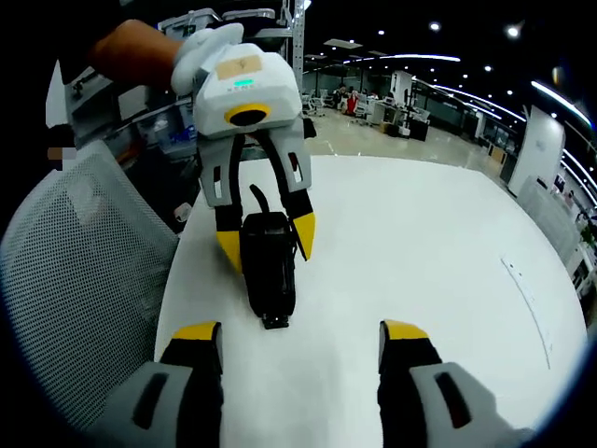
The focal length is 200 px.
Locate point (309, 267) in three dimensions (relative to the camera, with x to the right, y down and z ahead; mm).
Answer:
(10, 44, 240)

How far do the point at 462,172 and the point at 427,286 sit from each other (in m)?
0.687

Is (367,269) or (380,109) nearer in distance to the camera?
(367,269)

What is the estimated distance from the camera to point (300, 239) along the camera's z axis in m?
0.182

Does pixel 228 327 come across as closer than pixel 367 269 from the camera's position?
Yes

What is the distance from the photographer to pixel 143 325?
0.533ft

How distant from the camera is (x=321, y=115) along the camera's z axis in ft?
15.532

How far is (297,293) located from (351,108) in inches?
224.53

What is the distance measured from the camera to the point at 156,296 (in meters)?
0.205

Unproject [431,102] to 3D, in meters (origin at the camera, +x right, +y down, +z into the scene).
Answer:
(3.833, -3.796, 3.903)

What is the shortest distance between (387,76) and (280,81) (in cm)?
668.0

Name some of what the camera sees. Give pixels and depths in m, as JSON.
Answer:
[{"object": "small dark end hook", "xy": [272, 322], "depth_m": 0.175}]

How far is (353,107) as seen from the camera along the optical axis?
177.03 inches

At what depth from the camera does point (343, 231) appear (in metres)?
0.291

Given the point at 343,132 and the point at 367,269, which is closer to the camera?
the point at 367,269

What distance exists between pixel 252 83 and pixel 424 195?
443 millimetres

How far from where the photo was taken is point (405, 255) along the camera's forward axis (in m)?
0.256

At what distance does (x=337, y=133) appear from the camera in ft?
11.842
